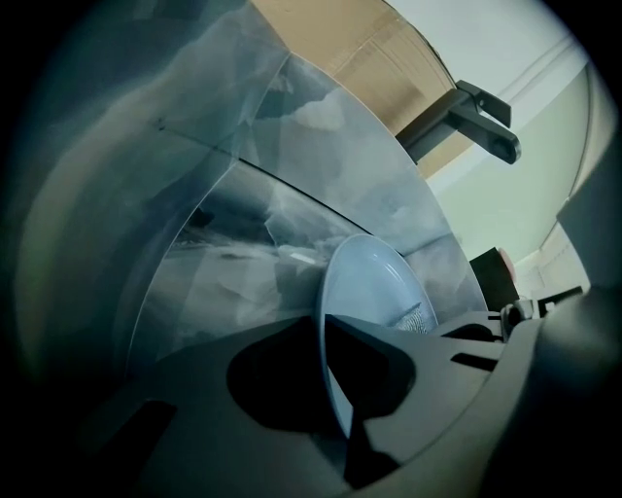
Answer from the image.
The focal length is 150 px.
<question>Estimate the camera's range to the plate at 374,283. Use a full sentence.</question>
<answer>The plate at 374,283 is at a depth of 177 millimeters.</answer>
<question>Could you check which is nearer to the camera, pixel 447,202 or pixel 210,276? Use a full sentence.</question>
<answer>Of pixel 447,202 and pixel 210,276, the lower depth value goes to pixel 210,276.</answer>
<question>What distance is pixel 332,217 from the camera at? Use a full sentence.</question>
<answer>In this image, the depth of pixel 332,217 is roughly 218 millimeters.</answer>
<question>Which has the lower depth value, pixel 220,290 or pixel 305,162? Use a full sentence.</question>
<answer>Of pixel 220,290 and pixel 305,162, the one in front from the camera's view is pixel 220,290.</answer>
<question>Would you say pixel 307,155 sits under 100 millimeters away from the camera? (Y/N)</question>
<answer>N</answer>
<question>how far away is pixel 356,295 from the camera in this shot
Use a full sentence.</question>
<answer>Pixel 356,295 lies at roughly 152 millimeters from the camera.</answer>
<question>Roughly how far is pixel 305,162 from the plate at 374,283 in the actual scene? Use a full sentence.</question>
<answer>The straight-line distance between pixel 305,162 and the plate at 374,283 is 172 millimeters.</answer>
